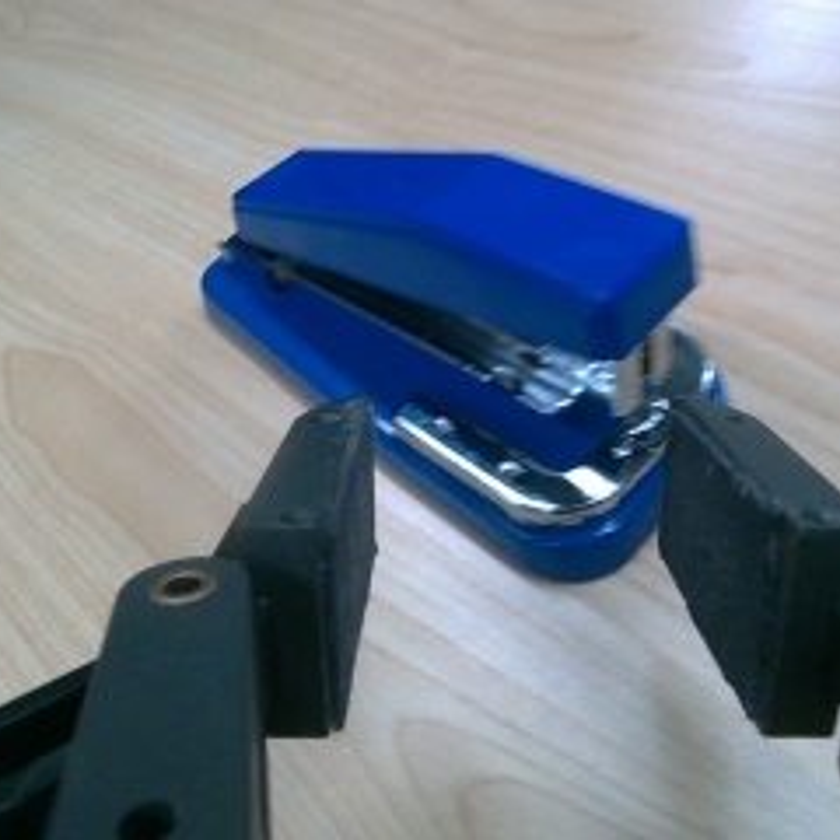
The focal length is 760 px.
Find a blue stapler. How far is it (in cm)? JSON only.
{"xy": [460, 288], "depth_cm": 12.9}
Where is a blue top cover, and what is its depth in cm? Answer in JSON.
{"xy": [484, 236], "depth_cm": 12.2}
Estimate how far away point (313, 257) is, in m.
0.165
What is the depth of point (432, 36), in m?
0.297
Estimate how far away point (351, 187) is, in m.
0.153
